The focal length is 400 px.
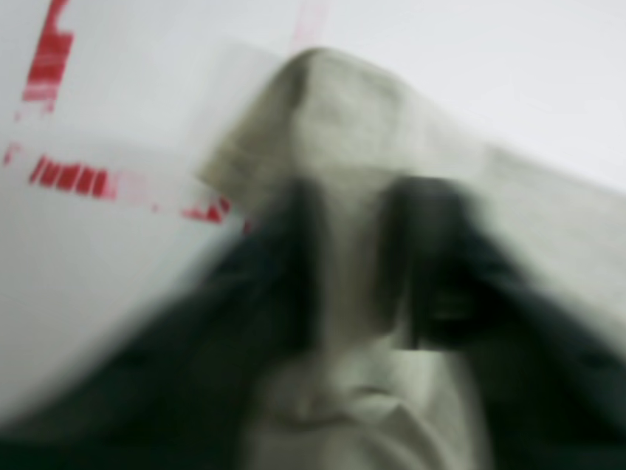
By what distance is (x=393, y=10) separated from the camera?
0.144 m

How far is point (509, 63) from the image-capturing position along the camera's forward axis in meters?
0.139

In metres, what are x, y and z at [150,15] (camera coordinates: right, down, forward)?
(-0.056, -0.076, 0.147)

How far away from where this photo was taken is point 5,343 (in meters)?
0.133

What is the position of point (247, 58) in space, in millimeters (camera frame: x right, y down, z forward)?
(-22, -61, 143)

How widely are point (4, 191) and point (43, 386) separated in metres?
0.062

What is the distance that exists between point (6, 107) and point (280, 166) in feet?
0.307

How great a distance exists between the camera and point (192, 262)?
0.436 feet

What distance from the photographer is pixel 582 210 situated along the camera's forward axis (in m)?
0.121

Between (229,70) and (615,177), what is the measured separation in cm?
14.0

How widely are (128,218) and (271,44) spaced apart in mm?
75

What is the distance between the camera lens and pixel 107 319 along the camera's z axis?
13.3 cm

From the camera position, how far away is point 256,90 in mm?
139

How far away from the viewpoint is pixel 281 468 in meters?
0.117

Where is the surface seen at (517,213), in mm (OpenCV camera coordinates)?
(66, -7, 122)

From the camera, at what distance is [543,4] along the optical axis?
14.3cm

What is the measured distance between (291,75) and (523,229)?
0.090 meters
